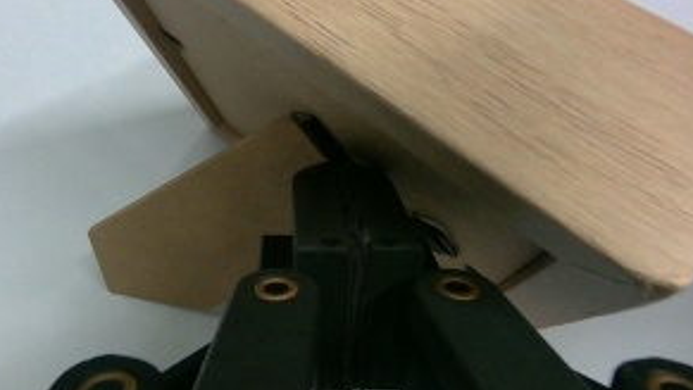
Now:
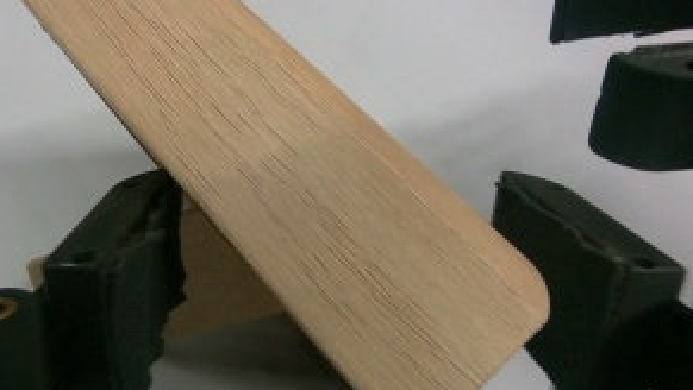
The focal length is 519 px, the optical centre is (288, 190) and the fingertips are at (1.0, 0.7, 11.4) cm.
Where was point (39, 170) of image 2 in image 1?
[75, 143]
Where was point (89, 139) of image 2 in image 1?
[121, 104]
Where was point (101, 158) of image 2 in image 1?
[138, 121]
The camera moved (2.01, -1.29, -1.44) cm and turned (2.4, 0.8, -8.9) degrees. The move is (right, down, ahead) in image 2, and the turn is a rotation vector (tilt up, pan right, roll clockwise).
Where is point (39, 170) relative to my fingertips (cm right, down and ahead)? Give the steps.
Same point in image 1: (75, 143)
Lens distortion: small
Corrected for the turn = (75, 143) rotated by (-2.4, -0.8, 8.9) degrees = (76, 132)
Disparity in y = 132 − 170 = -38 px
Pixels from centre = 132 − 190 = -58 px
Depth = (focal length × move down − pixels from centre × move ahead) / disparity = (519 × (-1.29) − (-58) × (-1.44)) / (-38) = (-669.51 − 83.52) / (-38) = -753.03 / (-38) = 19.8 cm
Right of the camera = (x − centre x) × depth / focal length = (39 − 288) × 19.8 / 519 = -9.5 cm
Down from the camera = (y − centre y) × depth / focal length = (170 − 190) × 19.8 / 519 = -0.8 cm
From the fingertips = (right, down, depth) − fingertips = (-9.5, -0.8, 19.8) − (1.0, 0.7, 11.4) = (-10.5, -1.5, 8.4) cm
Between the fingers? no
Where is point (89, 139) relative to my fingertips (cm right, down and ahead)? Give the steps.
Same point in image 1: (121, 104)
Lens distortion: small
Corrected for the turn = (121, 104) rotated by (-2.4, -0.8, 8.9) degrees = (128, 101)
Disparity in x = 128 − 89 = 39 px
Pixels from centre = 128 − 288 = -160 px
Depth = (focal length × move right − pixels from centre × move ahead) / disparity = (519 × 2.01 − (-160) × (-1.44)) / 39 = (1043.19 − 230.4) / 39 = 812.79 / 39 = 20.8 cm
Right of the camera = (x − centre x) × depth / focal length = (89 − 288) × 20.8 / 519 = -8.0 cm
Down from the camera = (y − centre y) × depth / focal length = (139 − 190) × 20.8 / 519 = -2.0 cm
From the fingertips = (right, down, depth) − fingertips = (-8.0, -2.0, 20.8) − (1.0, 0.7, 11.4) = (-9.0, -2.7, 9.4) cm
Between the fingers? no
